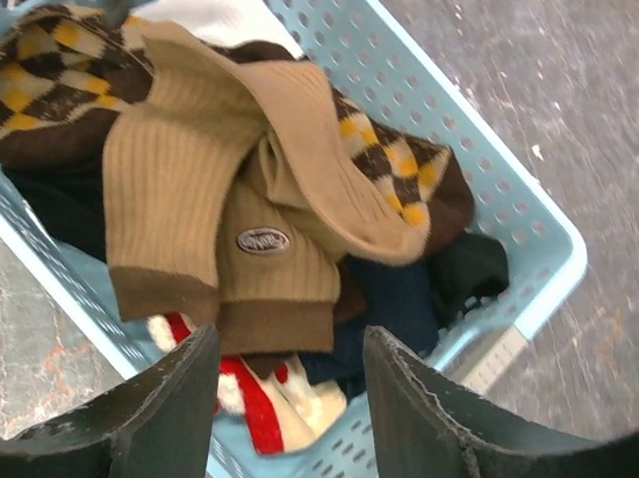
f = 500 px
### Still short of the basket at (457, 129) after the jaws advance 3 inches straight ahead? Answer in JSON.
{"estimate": true}

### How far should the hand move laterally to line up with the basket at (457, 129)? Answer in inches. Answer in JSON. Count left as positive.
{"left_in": -3.4}

